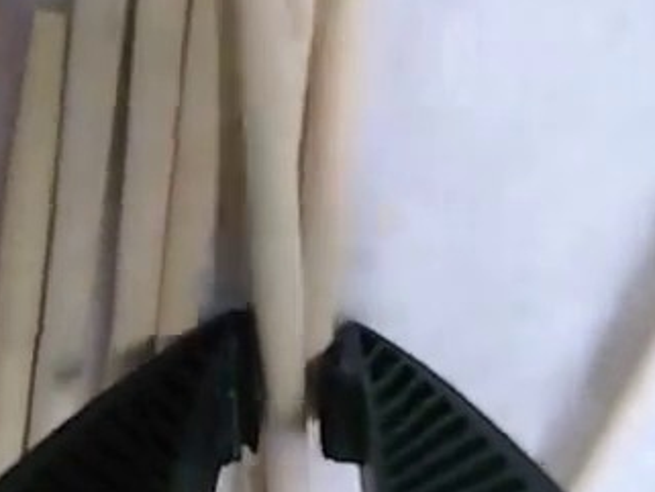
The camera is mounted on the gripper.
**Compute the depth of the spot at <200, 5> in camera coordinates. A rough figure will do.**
12 cm.

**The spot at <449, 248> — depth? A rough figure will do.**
13 cm.

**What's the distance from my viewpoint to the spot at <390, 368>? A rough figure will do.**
12 cm.

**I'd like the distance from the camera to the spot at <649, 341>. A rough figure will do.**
13 cm.

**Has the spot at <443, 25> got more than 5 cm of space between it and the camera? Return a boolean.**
True

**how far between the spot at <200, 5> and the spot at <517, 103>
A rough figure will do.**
4 cm.

